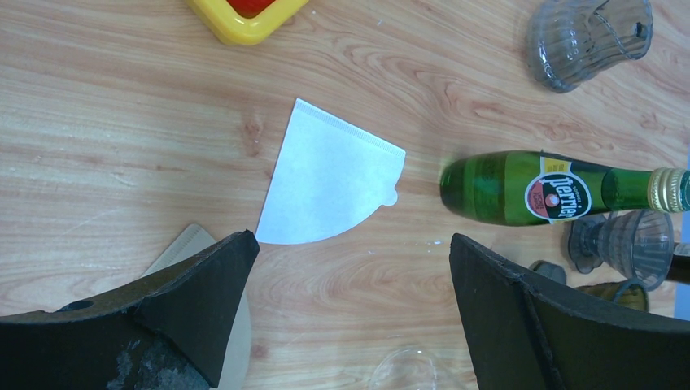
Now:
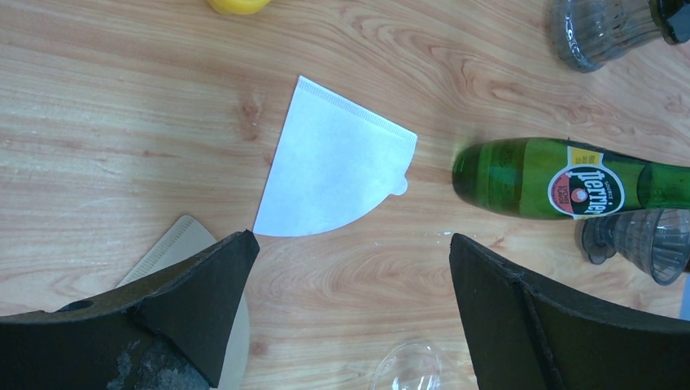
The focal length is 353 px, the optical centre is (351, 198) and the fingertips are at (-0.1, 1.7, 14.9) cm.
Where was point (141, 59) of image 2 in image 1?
[157, 85]
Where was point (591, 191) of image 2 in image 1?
[562, 196]
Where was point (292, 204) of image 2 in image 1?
[290, 214]
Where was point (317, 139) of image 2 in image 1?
[314, 155]
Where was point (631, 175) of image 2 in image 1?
[595, 180]
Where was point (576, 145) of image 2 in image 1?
[548, 155]
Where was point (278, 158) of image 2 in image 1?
[278, 171]
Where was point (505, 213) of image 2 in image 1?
[491, 221]
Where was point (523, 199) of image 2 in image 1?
[507, 207]
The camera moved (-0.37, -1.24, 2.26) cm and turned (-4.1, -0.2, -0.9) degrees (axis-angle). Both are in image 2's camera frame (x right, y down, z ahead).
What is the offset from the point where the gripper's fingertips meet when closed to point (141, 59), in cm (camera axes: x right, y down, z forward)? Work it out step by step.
In image 1: (157, 85)
Lens distortion: small
Without the rotation = (157, 85) rotated by (4.1, 0.2, 0.9) degrees = (156, 54)
Parallax in x = 156 − 141 = 15 px
Pixels from centre = 156 − 351 = -195 px
Depth = (focal length × move right − pixels from centre × move ahead) ÷ parallax = (353 × (-0.37) − (-195) × 2.26) ÷ 15 = (-130.61 − (-440.7)) ÷ 15 = 310.09 ÷ 15 = 20.7 cm
Right of the camera ≈ -12.4 cm
Down from the camera ≈ -8.3 cm
From the fingertips = (right, down, depth) − fingertips = (-12.4, -8.3, 20.7) − (-0.1, 1.7, 14.9) = (-12.3, -10.0, 5.8) cm
Between the fingers? no
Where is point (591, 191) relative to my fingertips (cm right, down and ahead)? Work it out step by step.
In image 1: (562, 196)
Lens distortion: small
Without the rotation = (562, 196) rotated by (4.1, 0.2, 0.9) degrees = (564, 174)
Parallax in x = 564 − 591 = -27 px
Pixels from centre = 564 − 351 = 213 px
Depth = (focal length × move right − pixels from centre × move ahead) ÷ parallax = (353 × (-0.37) − 213 × 2.26) ÷ (-27) = (-130.61 − 481.38) ÷ (-27) = -611.99 ÷ (-27) = 22.7 cm
Right of the camera ≈ 15.6 cm
Down from the camera ≈ -0.5 cm
From the fingertips = (right, down, depth) − fingertips = (15.6, -0.5, 22.7) − (-0.1, 1.7, 14.9) = (15.7, -2.2, 7.8) cm
Between the fingers? no
